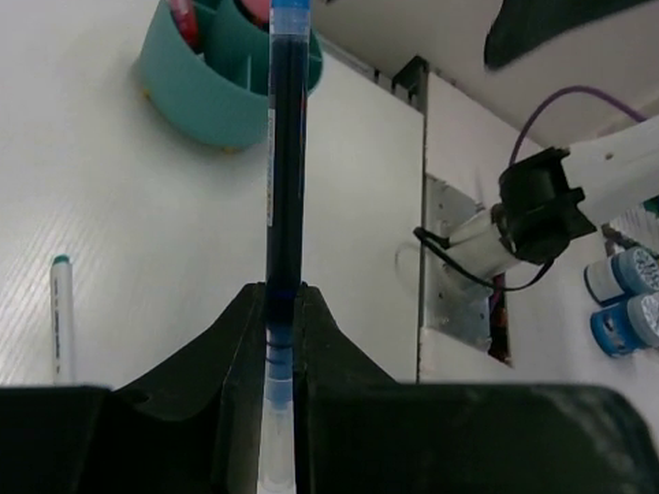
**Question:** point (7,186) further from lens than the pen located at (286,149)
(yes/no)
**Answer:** Yes

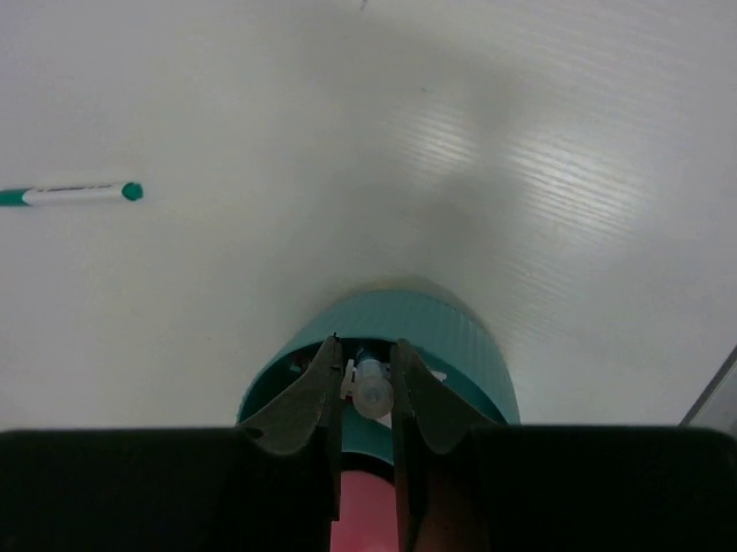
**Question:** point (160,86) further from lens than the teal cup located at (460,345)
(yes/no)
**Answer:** Yes

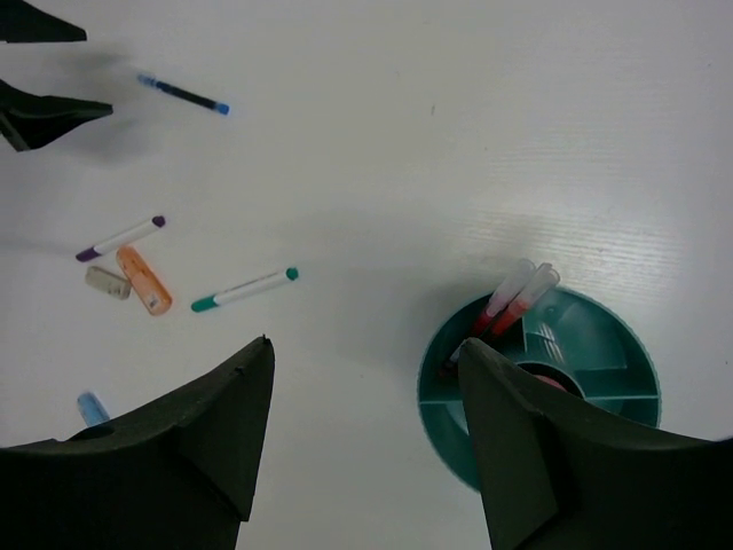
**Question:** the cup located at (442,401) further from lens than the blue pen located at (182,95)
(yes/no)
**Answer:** No

